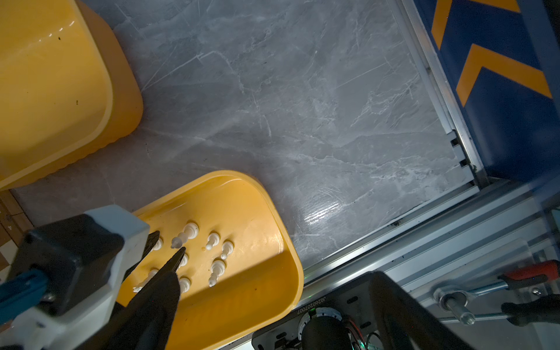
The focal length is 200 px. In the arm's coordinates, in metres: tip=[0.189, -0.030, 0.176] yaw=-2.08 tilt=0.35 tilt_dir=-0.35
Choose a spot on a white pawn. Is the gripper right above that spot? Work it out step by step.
White pawn: at (228, 246)
Spot straight below the gripper: (277, 210)
Error right in the picture ≈ -0.066 m
Error up in the picture ≈ -0.063 m
Picture right, in the arm's axes = (cos(yaw), sin(yaw)) = (cos(-2.08), sin(-2.08)) = (-0.487, -0.873)
Picture up, in the arm's axes = (-sin(yaw), cos(yaw)) = (0.873, -0.487)
Move = error right · picture right + error up · picture up = -0.066 · (-0.487, -0.873) + (-0.063) · (0.873, -0.487) = (-0.023, 0.088) m
New position = tip + move = (0.189, -0.030) + (-0.023, 0.088) = (0.166, 0.058) m
Length of the move = √((-0.023)² + 0.088²) = 0.091 m
Lined up (within 0.02 m)? 0.091 ≥ 0.02, so no
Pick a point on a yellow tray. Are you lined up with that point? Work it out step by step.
Yellow tray: at (224, 201)
Spot straight below the gripper: (277, 210)
Error right in the picture ≈ -0.071 m
Error up in the picture ≈ -0.009 m (measured in the arm's xy plane; from this camera angle, the point appears above the landing spot)
Picture right, in the arm's axes = (cos(yaw), sin(yaw)) = (cos(-2.08), sin(-2.08)) = (-0.487, -0.873)
Picture up, in the arm's axes = (-sin(yaw), cos(yaw)) = (0.873, -0.487)
Move = error right · picture right + error up · picture up = -0.071 · (-0.487, -0.873) + (-0.009) · (0.873, -0.487) = (0.027, 0.066) m
New position = tip + move = (0.189, -0.030) + (0.027, 0.066) = (0.216, 0.036) m
Length of the move = √(0.027² + 0.066²) = 0.071 m
Lined up (within 0.02 m)? 0.071 ≥ 0.02, so no
